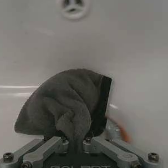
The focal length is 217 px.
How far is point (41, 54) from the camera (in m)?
0.222
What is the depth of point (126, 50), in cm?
20.6
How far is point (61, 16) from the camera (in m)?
0.192
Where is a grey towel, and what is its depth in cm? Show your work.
Position in the image: (65, 102)
Edge pixels: (33, 93), (106, 121)
Span in the image = √((106 - 33)² + (121 - 93)²) = 78 px
Actual span ≈ 7.8 cm
Depth = focal length × actual span / span in the image = 217 × 7.8 / 78 = 21.7 cm
